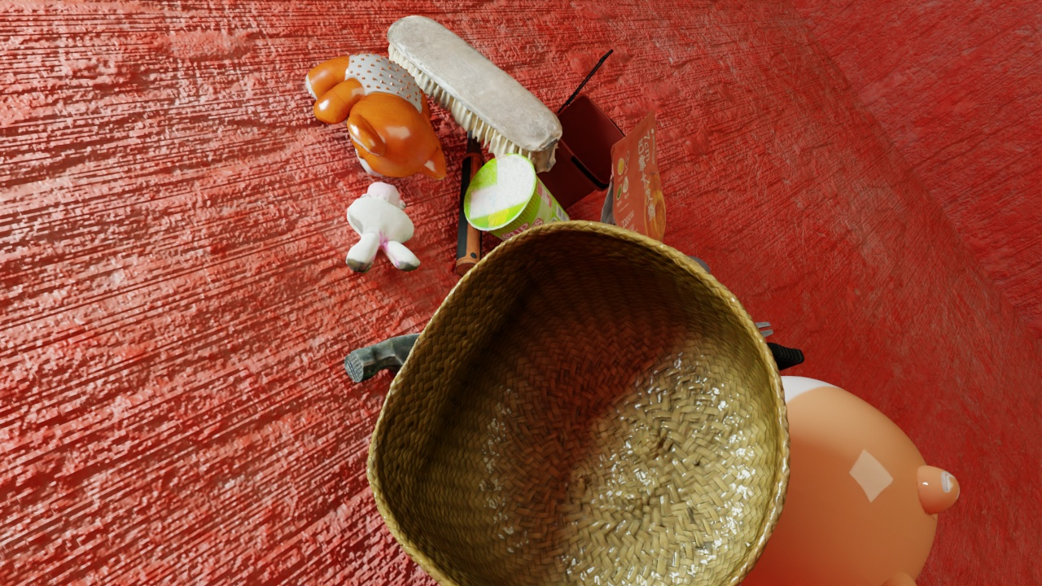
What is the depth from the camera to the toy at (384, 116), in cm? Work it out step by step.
Opposite edges: (307, 74), (445, 175)
Real size parallel to the image plane ≈ 19.6 cm
Apparent size = √((445 - 307)² + (175 - 74)²) = 171 px
Focal length ≈ 750 px
Depth = focal length × real size / apparent size = 750 × 19.6 / 171 = 86.0 cm
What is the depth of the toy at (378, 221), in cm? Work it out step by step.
Opposite edges: (369, 185), (369, 268)
Real size parallel to the image plane ≈ 8.9 cm
Apparent size = 268 - 185 = 83 px
Depth = focal length × real size / apparent size = 750 × 8.9 / 83 = 80.4 cm
